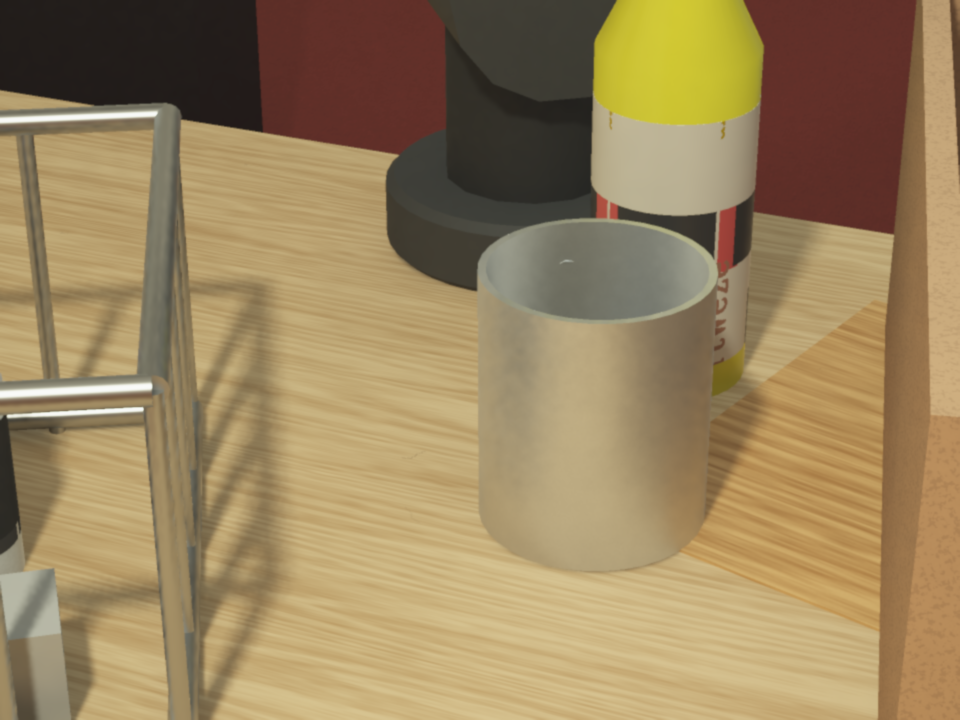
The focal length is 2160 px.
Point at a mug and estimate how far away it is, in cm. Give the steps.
Pixel: (594, 391)
Endpoints: (598, 219), (598, 570)
Apparent span = 570 − 219 = 351 px
Real span ≈ 13.1 cm
Distance = focal length × real span ÷ apparent span = 2160 × 13.1 ÷ 351 = 80.6 cm
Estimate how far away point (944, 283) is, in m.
0.60
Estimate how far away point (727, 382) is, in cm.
90.0
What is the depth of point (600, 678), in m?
0.73
